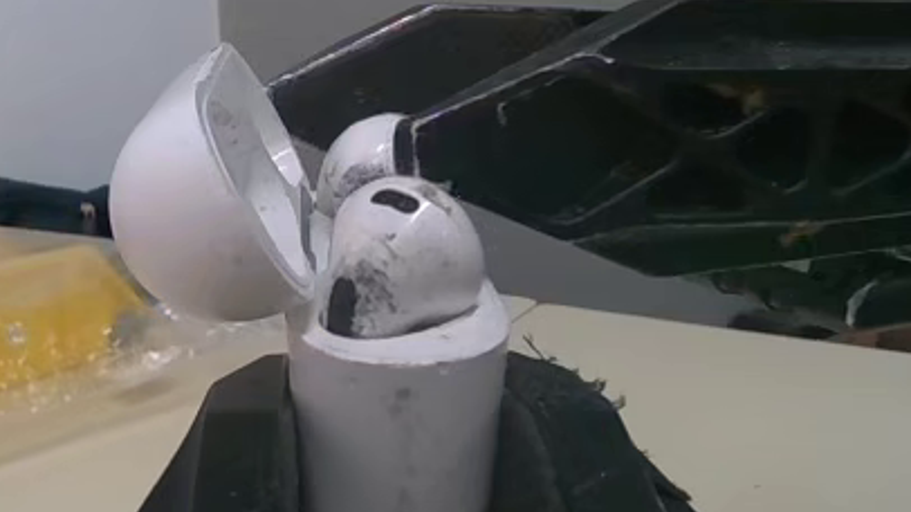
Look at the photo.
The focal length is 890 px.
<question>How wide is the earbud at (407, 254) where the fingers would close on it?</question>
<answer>roughly 1.3 centimeters</answer>
